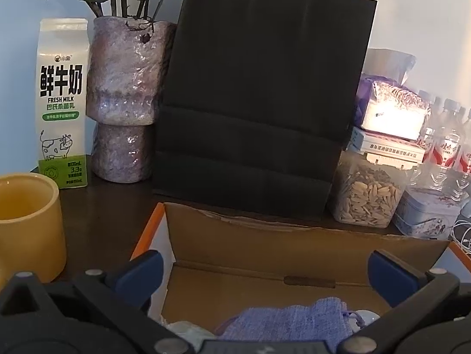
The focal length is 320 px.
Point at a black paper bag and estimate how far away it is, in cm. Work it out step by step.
Position in the image: (264, 93)
Edges: (165, 76), (353, 114)
Apparent size = √((353 − 165)² + (114 − 76)²) = 192 px
Real size ≈ 25.9 cm
Depth = focal length × real size ÷ apparent size = 320 × 25.9 ÷ 192 = 43.2 cm
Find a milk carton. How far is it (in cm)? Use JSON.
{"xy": [62, 101], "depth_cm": 35.0}
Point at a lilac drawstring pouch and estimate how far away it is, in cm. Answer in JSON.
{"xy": [290, 321], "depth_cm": 23.5}
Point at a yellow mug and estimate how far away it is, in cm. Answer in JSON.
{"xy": [17, 227], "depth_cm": 19.8}
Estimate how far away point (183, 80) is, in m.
0.406
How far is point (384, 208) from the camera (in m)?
0.476
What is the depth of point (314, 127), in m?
0.430
